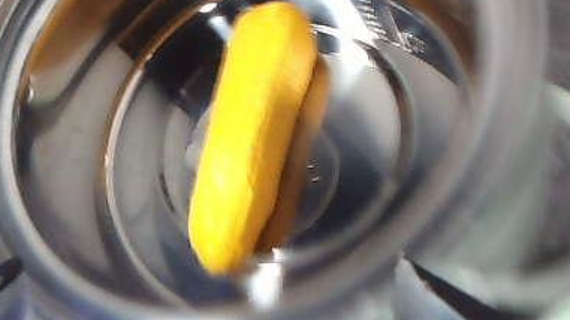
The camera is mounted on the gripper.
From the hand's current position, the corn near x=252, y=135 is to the right.
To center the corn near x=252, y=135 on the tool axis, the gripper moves 19 mm to the right and 31 mm down.
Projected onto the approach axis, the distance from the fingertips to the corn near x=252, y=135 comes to 162 mm.
